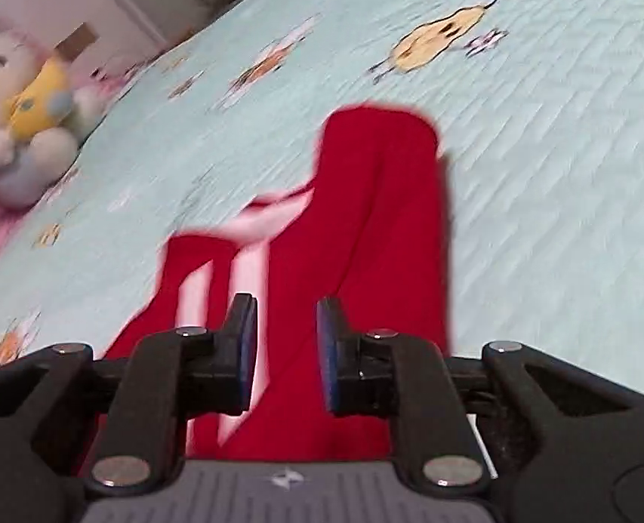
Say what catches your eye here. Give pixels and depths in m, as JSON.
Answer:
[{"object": "bedspread", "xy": [628, 149], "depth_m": 0.219}]

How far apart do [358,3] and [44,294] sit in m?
0.535

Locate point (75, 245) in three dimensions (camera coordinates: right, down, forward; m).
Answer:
(-0.333, -0.014, 0.716)

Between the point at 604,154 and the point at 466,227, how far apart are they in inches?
2.91

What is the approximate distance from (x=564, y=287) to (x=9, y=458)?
19.4 cm

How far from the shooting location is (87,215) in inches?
31.29

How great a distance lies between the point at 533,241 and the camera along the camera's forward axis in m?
0.228

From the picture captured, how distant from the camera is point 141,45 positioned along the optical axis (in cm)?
230.2

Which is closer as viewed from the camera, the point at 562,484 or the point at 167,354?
the point at 562,484

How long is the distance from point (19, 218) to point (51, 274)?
2.549ft

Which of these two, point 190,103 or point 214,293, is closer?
point 214,293

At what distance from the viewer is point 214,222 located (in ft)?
1.500

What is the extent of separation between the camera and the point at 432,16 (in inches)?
17.96

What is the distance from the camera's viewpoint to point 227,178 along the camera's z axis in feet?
1.669

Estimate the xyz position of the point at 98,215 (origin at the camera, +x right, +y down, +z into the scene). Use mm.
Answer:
(-314, -59, 750)

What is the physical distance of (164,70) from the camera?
1.278m

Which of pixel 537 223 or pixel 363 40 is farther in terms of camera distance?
pixel 363 40

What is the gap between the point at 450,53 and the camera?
1.282ft
